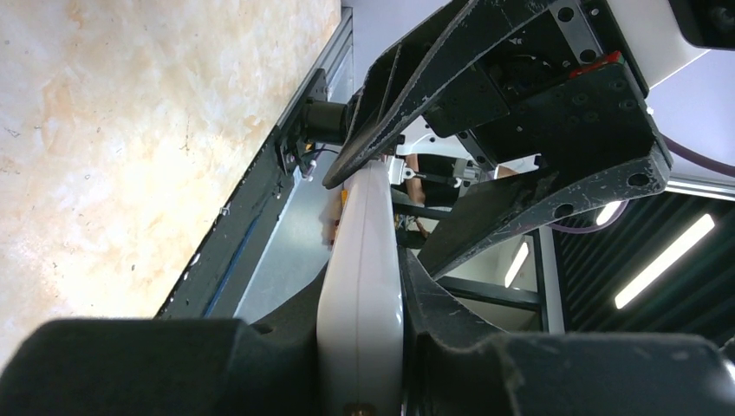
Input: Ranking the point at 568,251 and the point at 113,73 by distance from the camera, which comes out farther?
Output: The point at 568,251 is the more distant one.
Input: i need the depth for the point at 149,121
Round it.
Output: Roughly 26 cm.
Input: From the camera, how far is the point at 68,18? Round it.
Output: 19 cm.
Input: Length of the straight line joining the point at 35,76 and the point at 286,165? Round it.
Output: roughly 34 cm
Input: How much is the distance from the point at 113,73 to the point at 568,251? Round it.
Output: About 494 cm.
